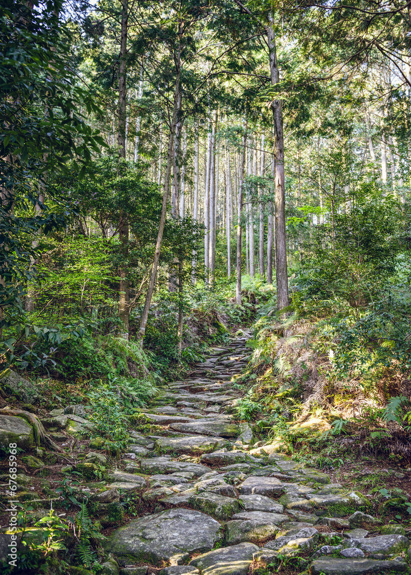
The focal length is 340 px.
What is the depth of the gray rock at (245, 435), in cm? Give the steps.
Edge pixels: (245, 422), (245, 444)
True size ≈ 37.1 cm
Size in pixels = 444 - 422 = 22 px
Depth = focal length * true size / size in pixels = 340 * 37.1 / 22 = 573.4 cm
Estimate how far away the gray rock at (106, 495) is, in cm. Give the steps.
Edge pixels: (90, 499), (119, 493)
True size ≈ 28.3 cm
Size in pixels = sqrt((119 - 90)^2 + (499 - 493)^2) = 30 px
Depth = focal length * true size / size in pixels = 340 * 28.3 / 30 = 320.7 cm
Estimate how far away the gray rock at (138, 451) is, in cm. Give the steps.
Edge pixels: (128, 446), (148, 454)
True size ≈ 32.2 cm
Size in pixels = sqrt((148 - 128)^2 + (454 - 446)^2) = 22 px
Depth = focal length * true size / size in pixels = 340 * 32.2 / 22 = 497.6 cm
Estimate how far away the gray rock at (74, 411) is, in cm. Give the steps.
Edge pixels: (64, 410), (87, 414)
True size ≈ 36.7 cm
Size in pixels = sqrt((87 - 64)^2 + (414 - 410)^2) = 23 px
Depth = focal length * true size / size in pixels = 340 * 36.7 / 23 = 542.5 cm
